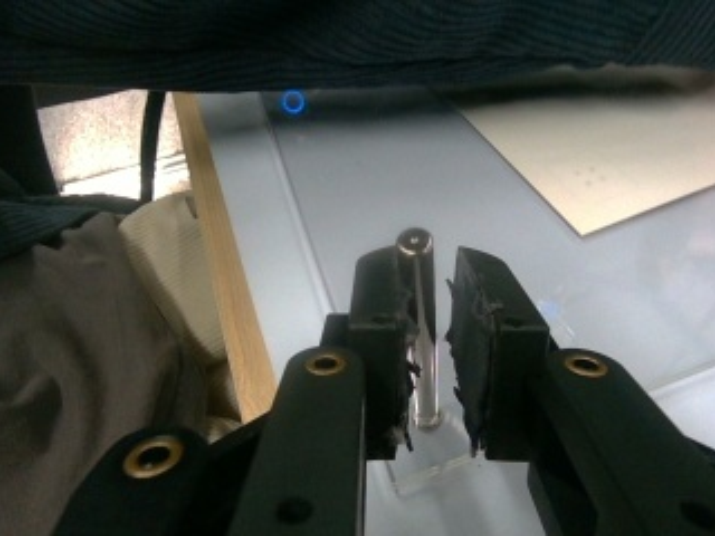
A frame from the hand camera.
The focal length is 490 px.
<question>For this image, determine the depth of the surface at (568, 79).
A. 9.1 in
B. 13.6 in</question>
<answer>A</answer>
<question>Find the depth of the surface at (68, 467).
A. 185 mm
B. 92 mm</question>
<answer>A</answer>
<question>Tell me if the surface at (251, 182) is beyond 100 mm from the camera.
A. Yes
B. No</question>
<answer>A</answer>
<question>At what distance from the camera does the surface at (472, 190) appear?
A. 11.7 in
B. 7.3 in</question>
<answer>B</answer>
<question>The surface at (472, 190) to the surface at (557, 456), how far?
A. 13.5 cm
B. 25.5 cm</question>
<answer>A</answer>
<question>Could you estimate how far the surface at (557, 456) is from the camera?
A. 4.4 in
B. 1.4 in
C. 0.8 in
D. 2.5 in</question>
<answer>D</answer>
